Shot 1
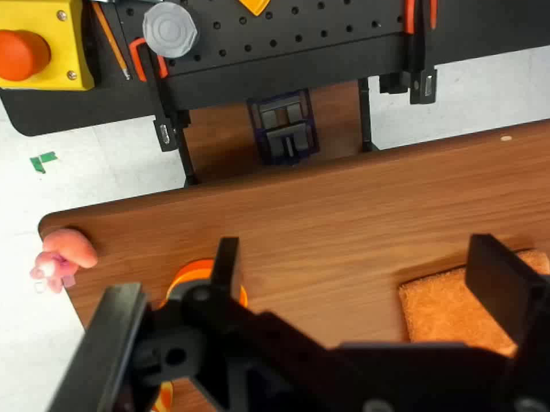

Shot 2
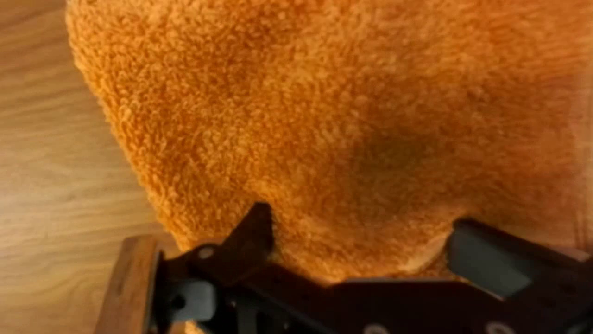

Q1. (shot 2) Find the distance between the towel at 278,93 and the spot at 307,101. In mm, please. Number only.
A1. 13

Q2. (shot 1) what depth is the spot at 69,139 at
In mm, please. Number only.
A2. 1212

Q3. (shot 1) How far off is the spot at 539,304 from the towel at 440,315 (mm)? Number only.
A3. 450

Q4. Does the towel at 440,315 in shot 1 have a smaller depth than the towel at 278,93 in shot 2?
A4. no

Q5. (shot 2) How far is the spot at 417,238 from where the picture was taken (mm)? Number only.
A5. 108

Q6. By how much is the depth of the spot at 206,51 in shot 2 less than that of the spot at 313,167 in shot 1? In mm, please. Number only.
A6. 321

